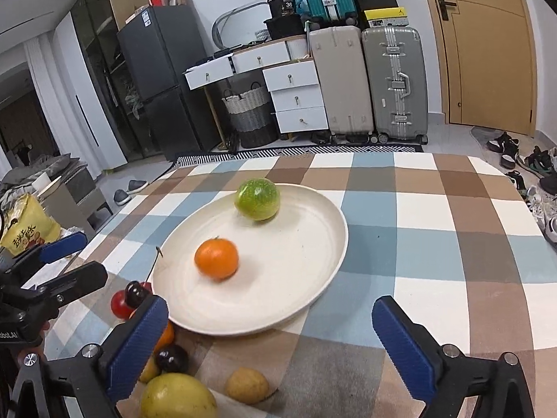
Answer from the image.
The Euclidean distance from the green fruit near x=258, y=198 to the small brown fruit near x=247, y=384 measures 207 mm.
Comparing how far the white plate and the yellow-green fruit near x=178, y=405 are from the camera, the nearer is the yellow-green fruit.
In reality, the green fruit near x=258, y=198 is 57 mm wide.
Checking the long stem against the green fruit near x=258, y=198, the one with less depth is the long stem.
The width of the mandarin is 47 mm.
